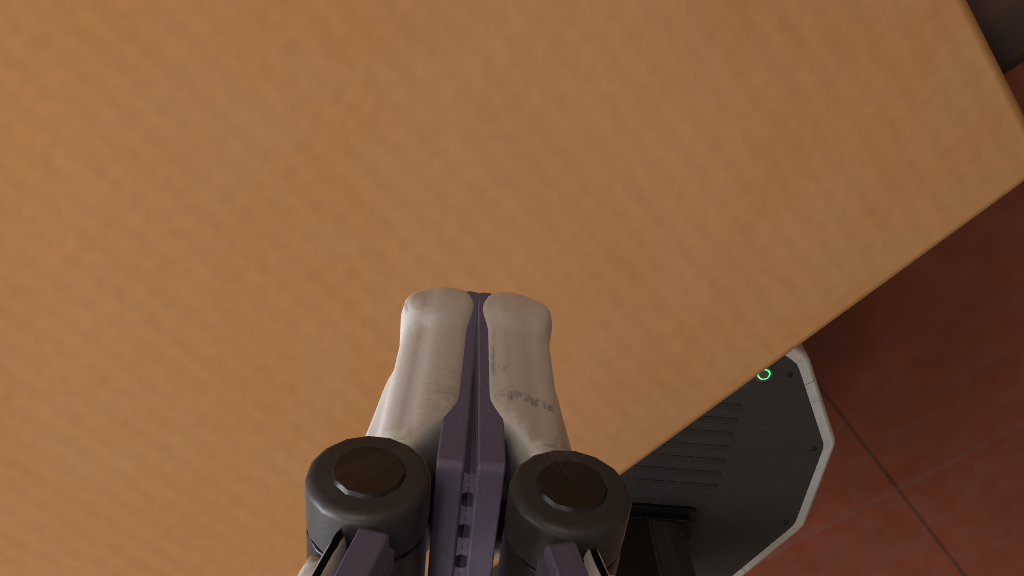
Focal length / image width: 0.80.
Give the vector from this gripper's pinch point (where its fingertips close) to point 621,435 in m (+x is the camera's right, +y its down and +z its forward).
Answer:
(0.053, 0.044, 0.212)

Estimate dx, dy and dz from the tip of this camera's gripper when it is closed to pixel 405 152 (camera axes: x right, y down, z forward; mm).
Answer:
(-29, -63, 143)

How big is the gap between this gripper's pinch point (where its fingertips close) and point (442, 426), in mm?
26

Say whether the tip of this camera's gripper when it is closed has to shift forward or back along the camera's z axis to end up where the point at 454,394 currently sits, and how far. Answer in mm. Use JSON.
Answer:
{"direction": "back", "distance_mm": 21}

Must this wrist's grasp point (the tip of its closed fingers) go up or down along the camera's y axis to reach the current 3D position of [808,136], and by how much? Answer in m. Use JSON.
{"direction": "up", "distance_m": 0.072}

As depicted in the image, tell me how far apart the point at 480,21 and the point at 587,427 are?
16.8 centimetres

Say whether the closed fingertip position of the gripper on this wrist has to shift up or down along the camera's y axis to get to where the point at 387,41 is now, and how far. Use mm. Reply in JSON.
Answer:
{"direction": "up", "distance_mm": 95}

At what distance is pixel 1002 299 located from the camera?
1.254 metres

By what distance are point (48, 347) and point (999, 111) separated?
352 mm

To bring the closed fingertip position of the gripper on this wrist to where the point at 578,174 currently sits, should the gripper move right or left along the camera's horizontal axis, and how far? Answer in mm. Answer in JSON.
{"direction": "right", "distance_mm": 30}

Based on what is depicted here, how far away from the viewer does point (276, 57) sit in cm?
25.8

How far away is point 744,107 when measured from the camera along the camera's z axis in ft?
0.944

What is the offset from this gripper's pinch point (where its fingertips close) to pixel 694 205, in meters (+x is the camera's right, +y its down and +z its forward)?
(0.073, -0.048, 0.167)

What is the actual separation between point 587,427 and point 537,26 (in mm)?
163

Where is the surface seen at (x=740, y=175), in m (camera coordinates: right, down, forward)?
(0.083, -0.041, 0.300)

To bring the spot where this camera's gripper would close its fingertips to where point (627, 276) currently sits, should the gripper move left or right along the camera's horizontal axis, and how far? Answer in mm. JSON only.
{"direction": "right", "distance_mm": 50}

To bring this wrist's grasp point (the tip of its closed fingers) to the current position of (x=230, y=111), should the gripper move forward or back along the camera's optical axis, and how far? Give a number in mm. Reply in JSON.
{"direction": "forward", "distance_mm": 129}

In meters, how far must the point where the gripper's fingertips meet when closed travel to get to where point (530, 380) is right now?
0.019

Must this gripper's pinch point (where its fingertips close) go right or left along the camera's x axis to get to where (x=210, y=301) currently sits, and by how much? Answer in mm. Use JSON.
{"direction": "left", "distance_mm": 100}

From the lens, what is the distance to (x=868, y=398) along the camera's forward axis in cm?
134.3
